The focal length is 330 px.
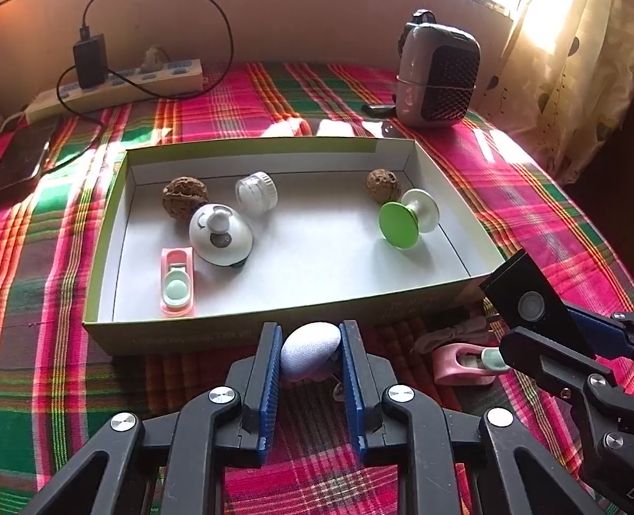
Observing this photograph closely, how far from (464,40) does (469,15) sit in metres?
0.343

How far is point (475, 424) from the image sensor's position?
7.1 centimetres

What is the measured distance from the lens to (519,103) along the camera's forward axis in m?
0.609

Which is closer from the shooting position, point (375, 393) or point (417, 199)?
point (375, 393)

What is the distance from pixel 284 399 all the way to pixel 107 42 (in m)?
0.530

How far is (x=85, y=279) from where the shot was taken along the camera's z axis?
0.560ft

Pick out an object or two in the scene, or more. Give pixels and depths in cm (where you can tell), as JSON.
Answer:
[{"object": "plaid cloth", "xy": [17, 365]}, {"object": "open cardboard box", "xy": [250, 312], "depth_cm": 13.9}]

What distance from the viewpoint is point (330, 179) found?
266 millimetres

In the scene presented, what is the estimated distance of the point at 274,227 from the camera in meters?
0.222

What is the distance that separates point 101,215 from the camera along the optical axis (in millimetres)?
206

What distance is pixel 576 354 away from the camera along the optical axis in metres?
0.092

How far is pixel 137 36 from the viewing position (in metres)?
0.355

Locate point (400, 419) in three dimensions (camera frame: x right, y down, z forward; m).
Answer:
(0.021, 0.041, 0.074)

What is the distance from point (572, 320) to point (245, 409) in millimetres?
133

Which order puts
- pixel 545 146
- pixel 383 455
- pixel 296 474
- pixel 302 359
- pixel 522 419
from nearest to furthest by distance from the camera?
pixel 383 455 < pixel 302 359 < pixel 296 474 < pixel 522 419 < pixel 545 146

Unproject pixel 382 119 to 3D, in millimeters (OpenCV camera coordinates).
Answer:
(82, -169, 372)

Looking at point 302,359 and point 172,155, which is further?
point 172,155

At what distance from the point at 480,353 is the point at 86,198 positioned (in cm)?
29.9
